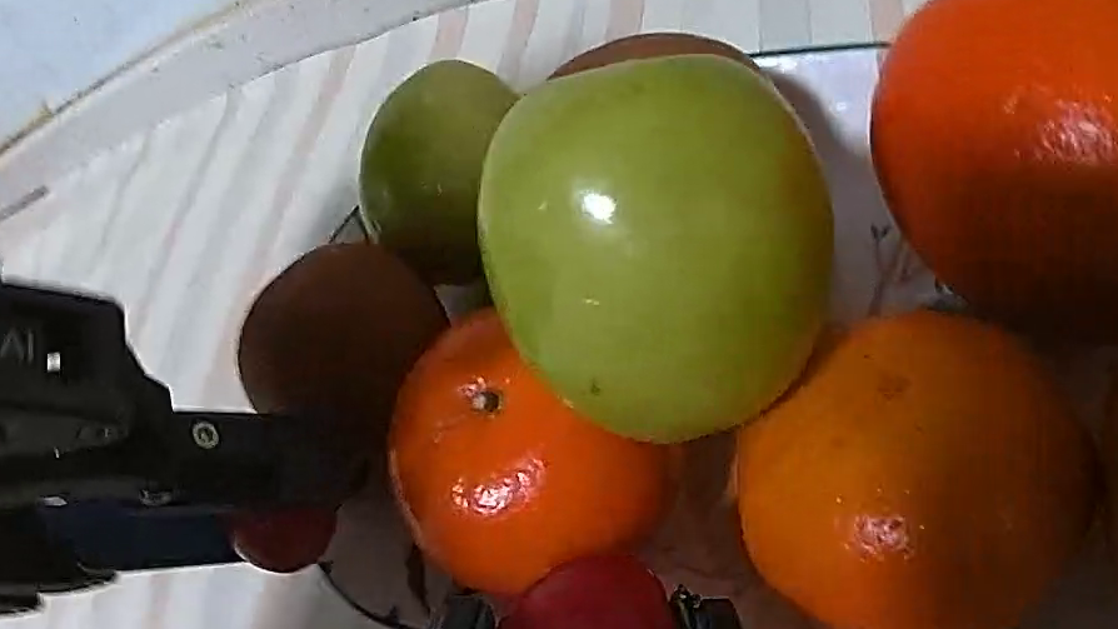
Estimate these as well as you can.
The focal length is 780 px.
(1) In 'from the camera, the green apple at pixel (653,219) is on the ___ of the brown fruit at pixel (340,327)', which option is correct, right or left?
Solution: Right
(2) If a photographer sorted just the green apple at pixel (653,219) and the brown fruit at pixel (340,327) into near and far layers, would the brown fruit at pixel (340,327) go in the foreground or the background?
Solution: The background
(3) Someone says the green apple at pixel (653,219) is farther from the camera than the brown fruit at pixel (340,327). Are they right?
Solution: No
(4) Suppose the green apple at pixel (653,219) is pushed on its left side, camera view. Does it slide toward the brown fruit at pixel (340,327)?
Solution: No
